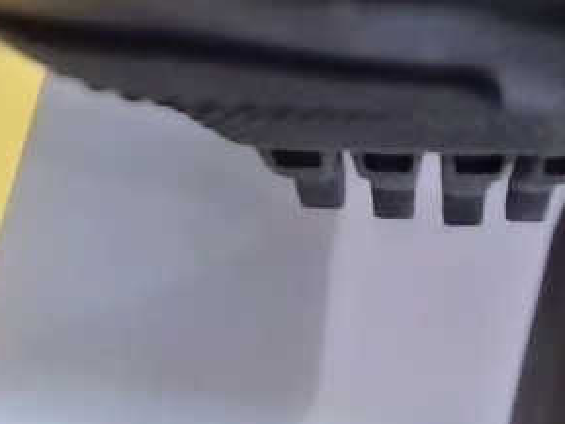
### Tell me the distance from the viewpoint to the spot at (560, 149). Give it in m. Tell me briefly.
Around 0.066 metres.

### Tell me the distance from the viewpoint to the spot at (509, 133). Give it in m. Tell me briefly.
Depth: 0.064 metres.

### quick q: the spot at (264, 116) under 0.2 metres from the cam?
Yes

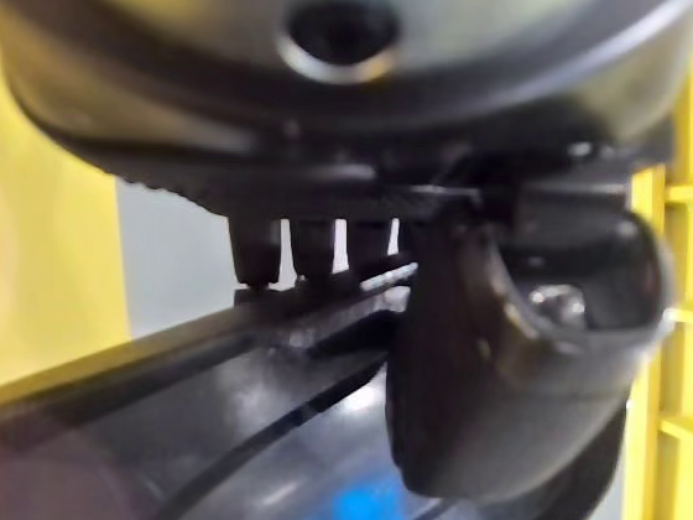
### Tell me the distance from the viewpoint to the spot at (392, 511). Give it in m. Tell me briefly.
Around 0.100 metres.

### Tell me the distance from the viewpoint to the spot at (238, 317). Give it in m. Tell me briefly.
Depth: 0.083 metres.

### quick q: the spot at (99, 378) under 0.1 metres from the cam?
Yes

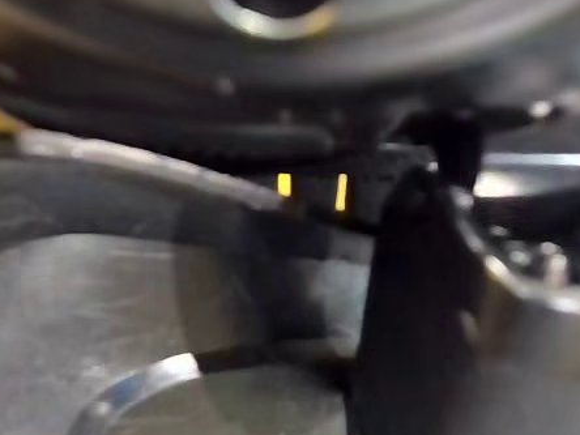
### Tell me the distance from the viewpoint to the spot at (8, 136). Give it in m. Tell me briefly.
Around 0.065 metres.

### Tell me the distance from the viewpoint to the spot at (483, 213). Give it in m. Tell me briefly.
Depth: 0.049 metres.

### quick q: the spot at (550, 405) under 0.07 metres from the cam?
Yes

